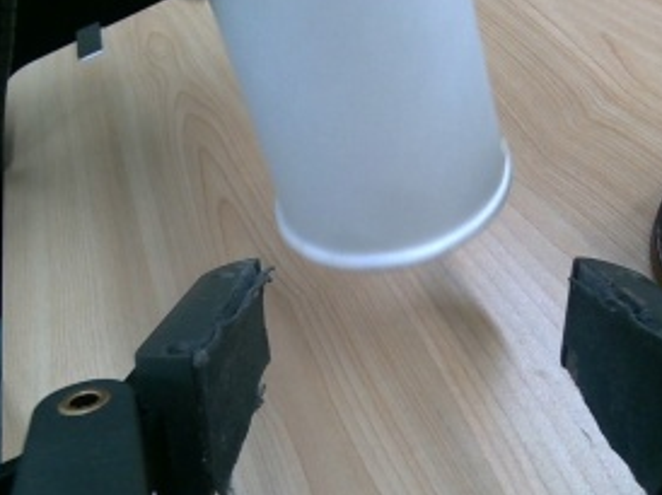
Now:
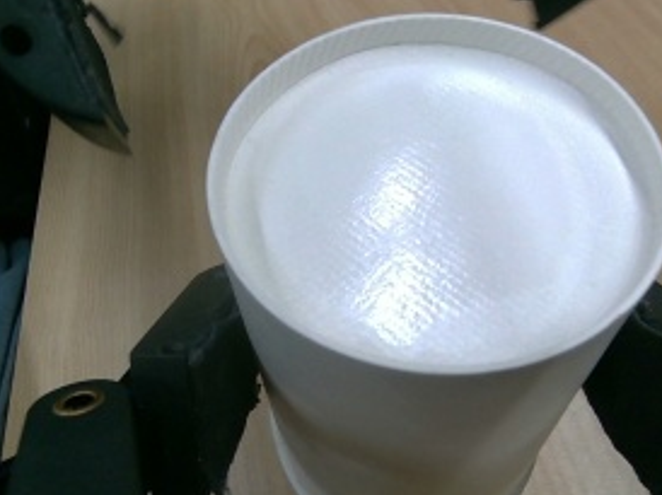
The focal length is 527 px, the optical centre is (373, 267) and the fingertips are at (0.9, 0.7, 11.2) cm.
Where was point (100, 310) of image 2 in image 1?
[76, 349]
